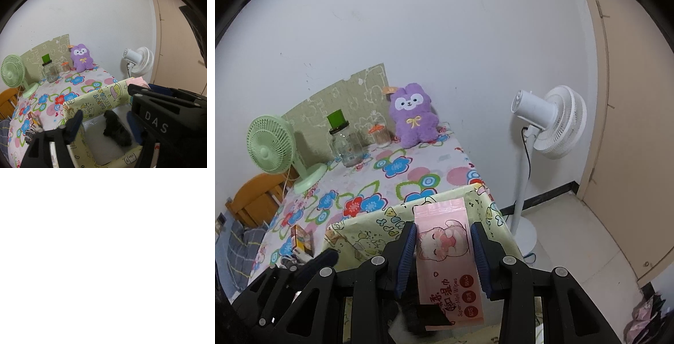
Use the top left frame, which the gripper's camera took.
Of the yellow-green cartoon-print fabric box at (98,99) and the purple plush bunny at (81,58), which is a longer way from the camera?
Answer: the purple plush bunny
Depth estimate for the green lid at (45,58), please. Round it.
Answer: 0.35m
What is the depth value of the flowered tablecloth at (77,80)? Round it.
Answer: 0.42m
